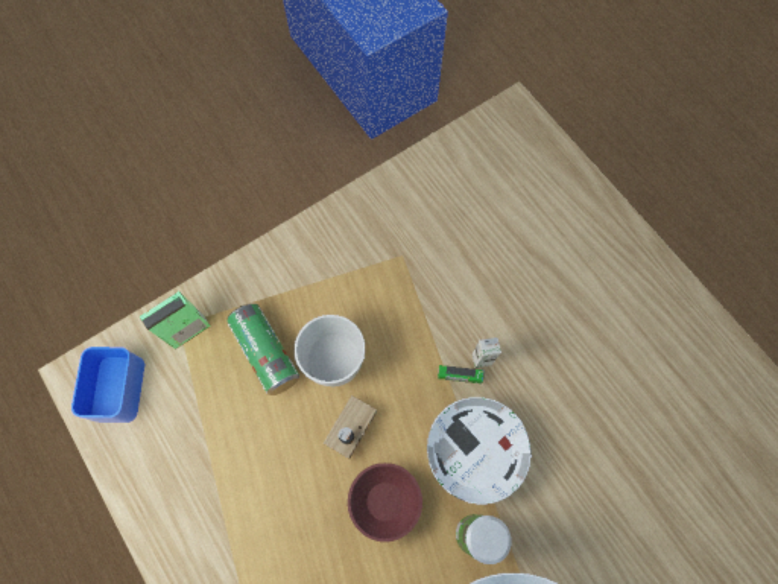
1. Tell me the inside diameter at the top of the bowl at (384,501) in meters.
0.09
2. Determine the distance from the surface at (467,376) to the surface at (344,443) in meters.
0.20
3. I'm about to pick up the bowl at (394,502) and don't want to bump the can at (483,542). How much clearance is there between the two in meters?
0.05
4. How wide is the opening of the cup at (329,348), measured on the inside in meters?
0.09
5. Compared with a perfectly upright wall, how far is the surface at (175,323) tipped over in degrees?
0
